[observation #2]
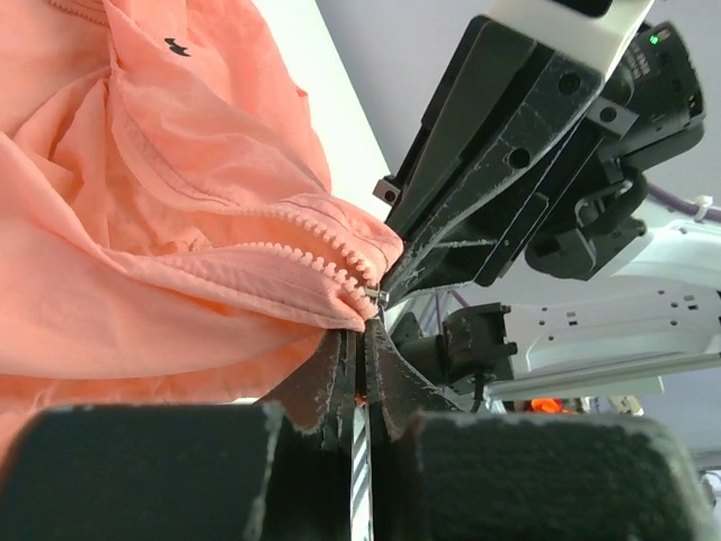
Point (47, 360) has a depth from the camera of 6.8 in.
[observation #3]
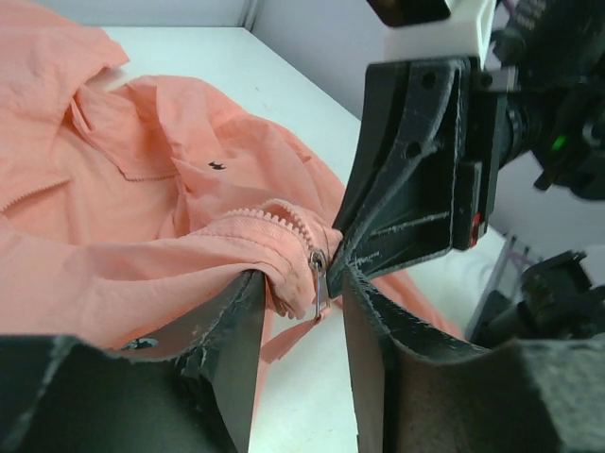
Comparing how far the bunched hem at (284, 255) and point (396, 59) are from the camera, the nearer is the bunched hem at (284, 255).
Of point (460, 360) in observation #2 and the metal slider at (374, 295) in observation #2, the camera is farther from point (460, 360) in observation #2.
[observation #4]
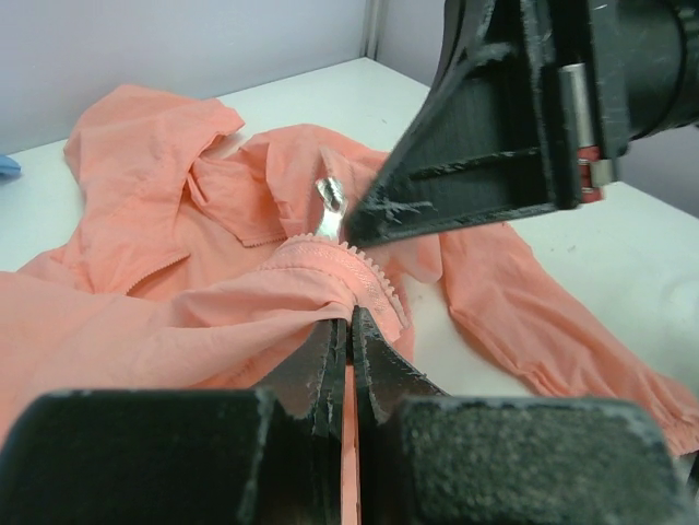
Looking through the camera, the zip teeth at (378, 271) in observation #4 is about 6.1 in away.
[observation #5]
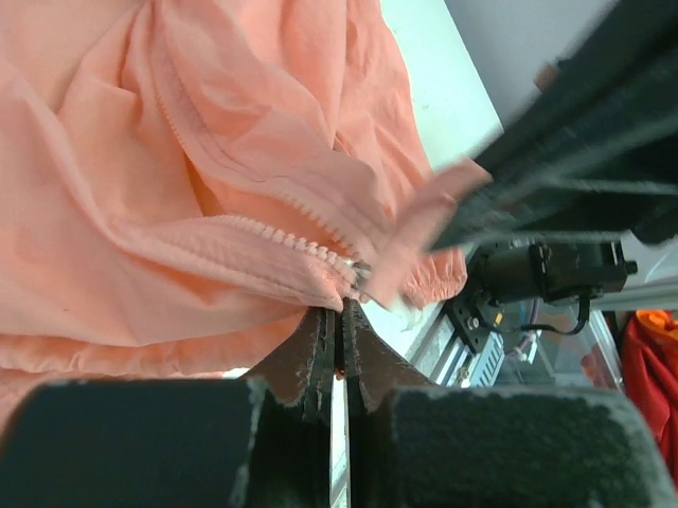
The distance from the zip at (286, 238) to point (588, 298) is 14.8 in.
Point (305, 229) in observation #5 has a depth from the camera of 5.9 in.
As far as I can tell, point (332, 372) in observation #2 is 3.7 in from the camera.
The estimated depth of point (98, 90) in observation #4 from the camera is 21.9 in.
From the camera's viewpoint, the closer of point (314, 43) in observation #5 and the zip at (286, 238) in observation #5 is the zip at (286, 238) in observation #5.
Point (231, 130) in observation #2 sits 9.4 in from the camera.
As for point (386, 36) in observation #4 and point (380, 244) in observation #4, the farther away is point (386, 36) in observation #4.
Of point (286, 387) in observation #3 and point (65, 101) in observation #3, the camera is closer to point (286, 387) in observation #3.
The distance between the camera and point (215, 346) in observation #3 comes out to 2.8 in.
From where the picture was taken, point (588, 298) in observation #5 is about 15.8 in away.
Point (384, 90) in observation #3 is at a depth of 7.6 in.
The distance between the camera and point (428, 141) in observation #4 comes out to 6.5 in.
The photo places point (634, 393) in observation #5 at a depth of 30.6 in.
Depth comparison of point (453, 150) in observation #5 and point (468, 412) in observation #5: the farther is point (453, 150) in observation #5.
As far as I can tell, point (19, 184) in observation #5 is 7.2 in from the camera.
